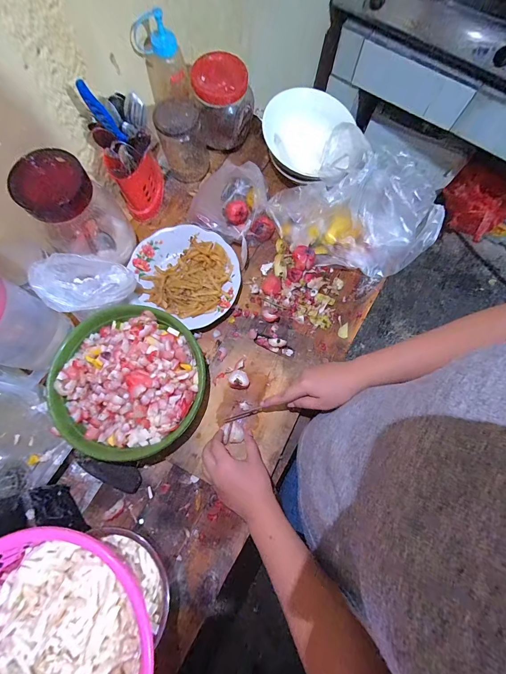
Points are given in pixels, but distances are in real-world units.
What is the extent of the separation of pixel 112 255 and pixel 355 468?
56.2 cm

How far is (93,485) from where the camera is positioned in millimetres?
529

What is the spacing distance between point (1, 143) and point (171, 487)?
59.8 centimetres

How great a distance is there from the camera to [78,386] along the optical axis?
49.4cm

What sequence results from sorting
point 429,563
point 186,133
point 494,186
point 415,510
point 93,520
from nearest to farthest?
point 429,563
point 415,510
point 93,520
point 186,133
point 494,186

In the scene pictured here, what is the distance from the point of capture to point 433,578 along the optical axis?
17.5 cm

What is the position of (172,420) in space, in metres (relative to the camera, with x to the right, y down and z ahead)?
(-0.127, 0.132, 0.477)

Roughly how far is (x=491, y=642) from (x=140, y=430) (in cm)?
44.0

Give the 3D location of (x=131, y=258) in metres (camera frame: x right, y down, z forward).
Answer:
(-0.234, -0.151, 0.585)

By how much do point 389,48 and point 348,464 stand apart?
1.35 meters

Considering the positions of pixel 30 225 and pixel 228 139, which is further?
pixel 228 139

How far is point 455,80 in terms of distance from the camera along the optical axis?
1000 mm

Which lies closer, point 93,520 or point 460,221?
point 93,520

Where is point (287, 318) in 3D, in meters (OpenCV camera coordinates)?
(0.067, -0.036, 0.586)

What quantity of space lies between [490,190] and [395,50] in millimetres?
709

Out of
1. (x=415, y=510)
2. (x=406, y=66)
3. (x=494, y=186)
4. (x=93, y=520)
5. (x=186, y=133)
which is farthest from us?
(x=494, y=186)

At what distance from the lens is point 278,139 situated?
24.59 inches

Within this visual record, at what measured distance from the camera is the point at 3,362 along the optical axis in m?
0.48

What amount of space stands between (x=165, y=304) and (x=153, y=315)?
0.07 metres

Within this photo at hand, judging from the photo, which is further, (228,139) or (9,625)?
(228,139)

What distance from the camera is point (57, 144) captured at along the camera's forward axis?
517mm

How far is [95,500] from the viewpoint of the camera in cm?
51.2

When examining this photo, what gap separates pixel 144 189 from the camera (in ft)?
1.94
